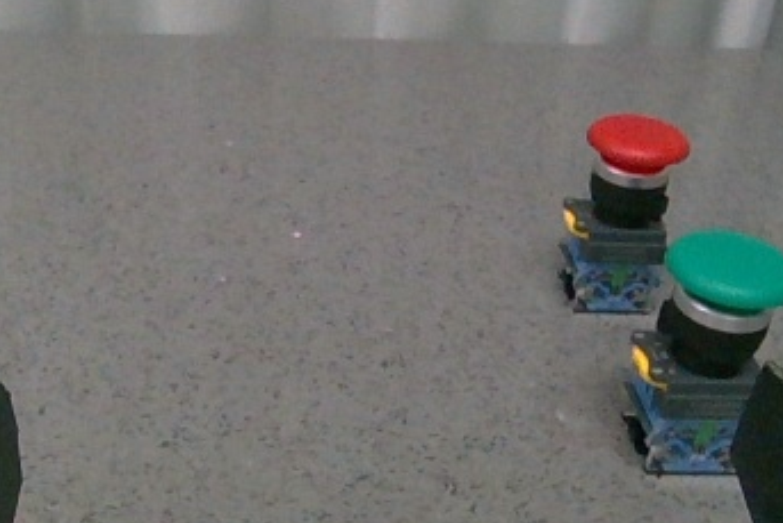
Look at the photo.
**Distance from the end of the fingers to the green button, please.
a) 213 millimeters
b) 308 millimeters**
a) 213 millimeters

